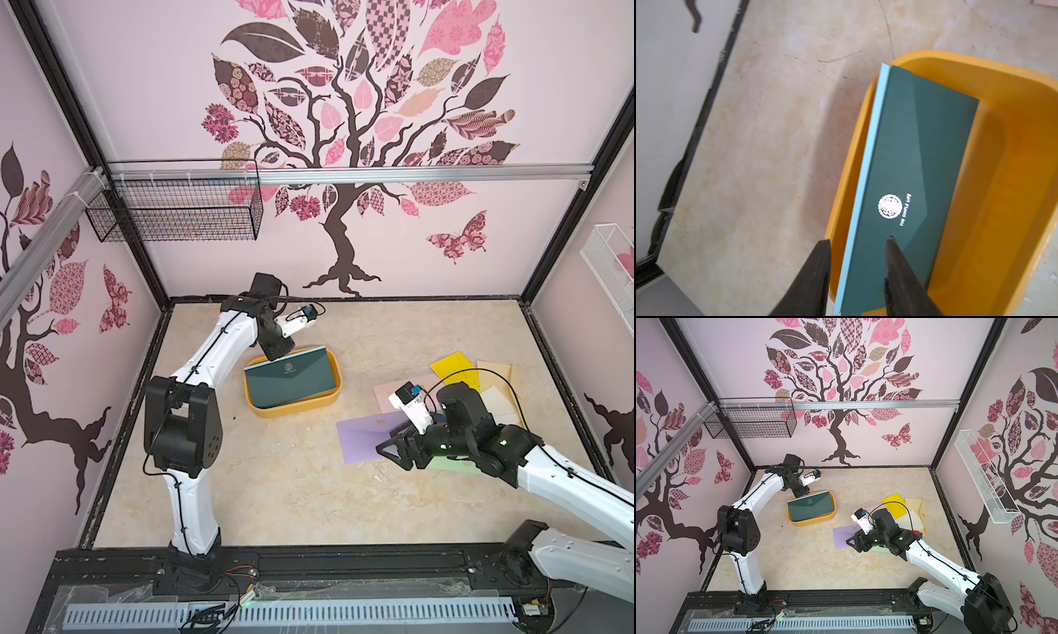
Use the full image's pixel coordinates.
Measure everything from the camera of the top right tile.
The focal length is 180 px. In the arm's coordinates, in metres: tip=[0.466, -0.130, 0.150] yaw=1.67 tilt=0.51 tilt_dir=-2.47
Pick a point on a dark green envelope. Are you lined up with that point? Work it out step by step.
Dark green envelope: at (914, 152)
Where the gripper would land: (873, 209)
Offset right in the image ≈ 0.033 m
Offset up in the image ≈ 0.046 m
Image right, in the arm's axes = (cos(yaw), sin(yaw)) = (cos(1.67), sin(1.67)) = (-0.099, 0.995)
Image up, in the arm's axes = (-sin(yaw), cos(yaw)) = (-0.995, -0.099)
Move = offset right × image right + offset up × image up = 0.033 × (-0.099, 0.995) + 0.046 × (-0.995, -0.099) = (-0.049, 0.028) m
Target = tip + move = (0.466, -0.130) + (-0.049, 0.028) = (0.417, -0.102) m
Distance to move = √((-0.049)² + 0.028²) = 0.056 m
Lined up (within 0.02 m)? 0.056 ≥ 0.02, so no
